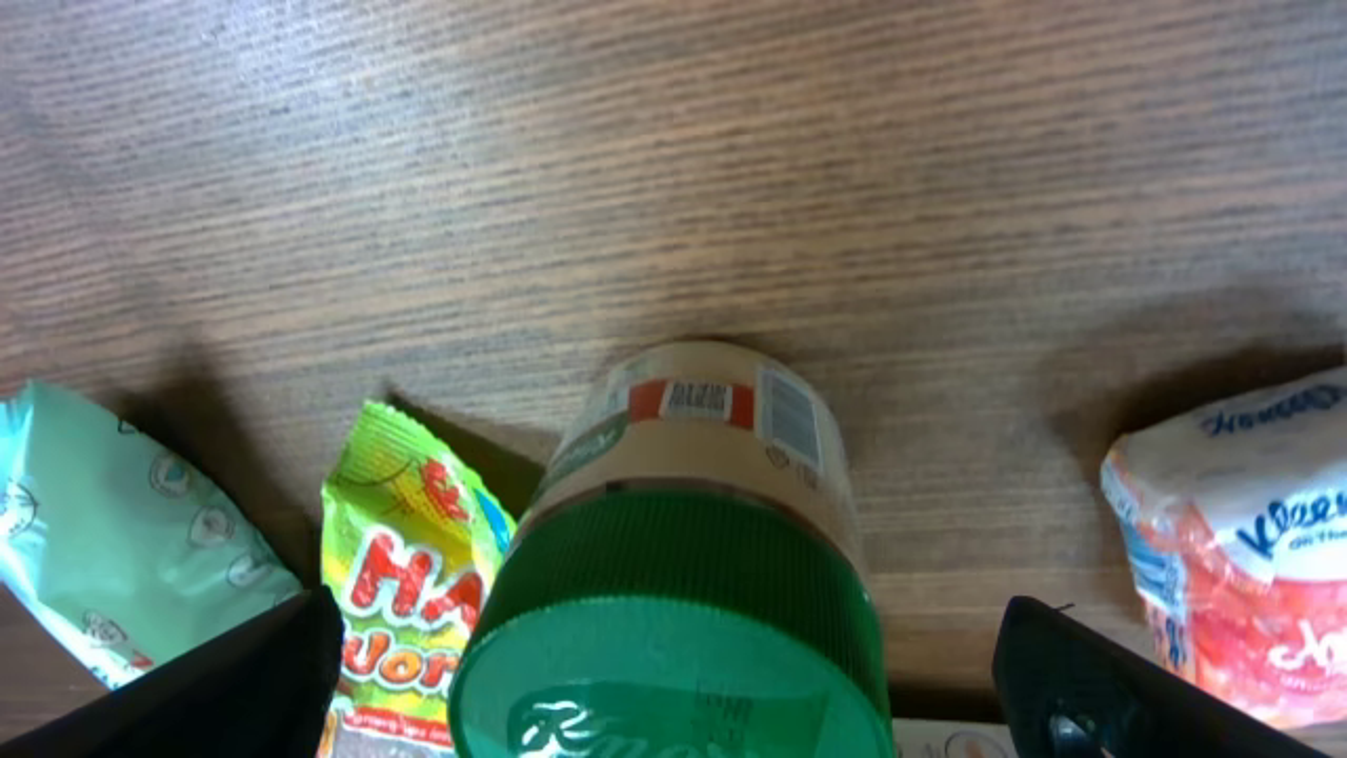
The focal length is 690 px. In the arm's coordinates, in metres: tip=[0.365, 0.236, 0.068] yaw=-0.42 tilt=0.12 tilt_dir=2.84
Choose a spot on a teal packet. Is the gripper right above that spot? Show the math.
Teal packet: at (142, 569)
Spot straight below the gripper: (665, 627)
Gap right in the image ≈ -0.139 m
Gap up in the image ≈ -0.046 m (measured in the arm's xy plane; from this camera angle, the point appears above the landing spot)
Image right, in the arm's axes = (cos(yaw), sin(yaw)) = (cos(-0.42), sin(-0.42)) = (0.913, -0.408)
Image up, in the arm's axes = (-sin(yaw), cos(yaw)) = (0.408, 0.913)
Move = gap right × image right + gap up × image up = -0.139 × (0.913, -0.408) + (-0.046) × (0.408, 0.913) = (-0.146, 0.015) m
Goal = tip + move = (0.365, 0.236) + (-0.146, 0.015) = (0.219, 0.251) m
Length of the move = √((-0.146)² + 0.015²) = 0.147 m
Lined up (within 0.02 m)? 0.147 ≥ 0.02, so no
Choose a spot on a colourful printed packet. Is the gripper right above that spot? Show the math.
Colourful printed packet: at (417, 527)
Spot straight below the gripper: (665, 627)
Gap right in the image ≈ -0.072 m
Gap up in the image ≈ -0.039 m (measured in the arm's xy plane; from this camera angle, the point appears above the landing spot)
Image right, in the arm's axes = (cos(yaw), sin(yaw)) = (cos(-0.42), sin(-0.42)) = (0.913, -0.408)
Image up, in the arm's axes = (-sin(yaw), cos(yaw)) = (0.408, 0.913)
Move = gap right × image right + gap up × image up = -0.072 × (0.913, -0.408) + (-0.039) × (0.408, 0.913) = (-0.082, -0.006) m
Goal = tip + move = (0.365, 0.236) + (-0.082, -0.006) = (0.283, 0.230) m
Length of the move = √((-0.082)² + (-0.006)²) = 0.082 m
Lined up (within 0.02 m)? 0.082 ≥ 0.02, so no
